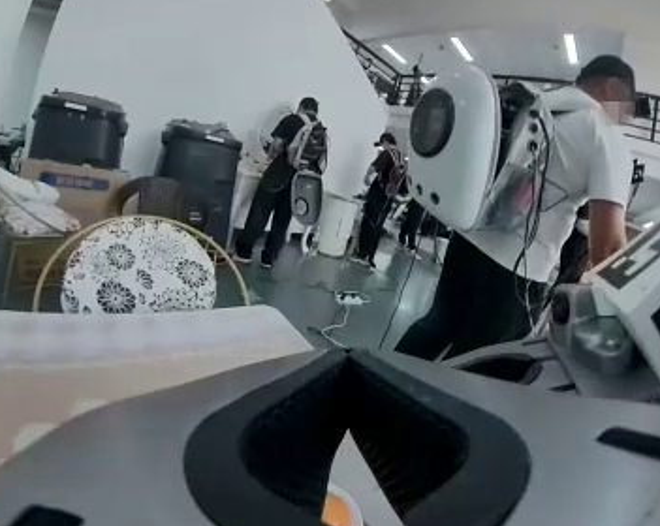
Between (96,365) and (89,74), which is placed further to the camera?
(89,74)

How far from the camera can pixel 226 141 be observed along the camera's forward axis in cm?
177.2

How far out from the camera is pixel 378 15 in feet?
16.878

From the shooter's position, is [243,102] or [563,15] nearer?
[243,102]

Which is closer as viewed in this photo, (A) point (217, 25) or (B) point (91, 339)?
(B) point (91, 339)

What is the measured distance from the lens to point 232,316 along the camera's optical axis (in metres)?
0.591

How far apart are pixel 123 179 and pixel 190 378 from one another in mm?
1496

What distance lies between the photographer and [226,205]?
6.598ft

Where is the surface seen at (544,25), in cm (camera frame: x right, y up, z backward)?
(395.6, 418.7, -325.9)

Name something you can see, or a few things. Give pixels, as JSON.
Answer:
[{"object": "orange food", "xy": [335, 508]}]

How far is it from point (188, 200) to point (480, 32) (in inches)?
269.20

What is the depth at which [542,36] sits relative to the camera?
3.906 metres

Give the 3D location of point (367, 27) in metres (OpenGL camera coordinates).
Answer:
(0.900, 5.729, -5.448)

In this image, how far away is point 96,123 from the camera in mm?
1252

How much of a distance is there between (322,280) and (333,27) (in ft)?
9.195

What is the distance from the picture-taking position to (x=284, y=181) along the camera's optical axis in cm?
209.3

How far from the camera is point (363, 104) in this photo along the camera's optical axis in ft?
10.649

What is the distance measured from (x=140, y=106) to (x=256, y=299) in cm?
179.3
